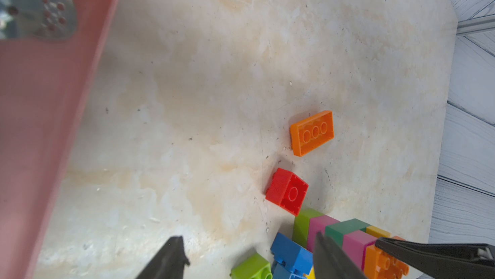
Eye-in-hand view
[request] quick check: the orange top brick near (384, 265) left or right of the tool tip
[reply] right
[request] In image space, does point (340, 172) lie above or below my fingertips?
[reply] above
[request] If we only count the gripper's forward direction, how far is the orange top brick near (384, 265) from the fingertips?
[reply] 2.1 in
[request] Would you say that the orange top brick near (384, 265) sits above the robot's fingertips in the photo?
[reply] no
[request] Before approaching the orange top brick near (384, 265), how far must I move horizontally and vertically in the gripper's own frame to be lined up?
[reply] right: 4.6 in and down: 4.0 in
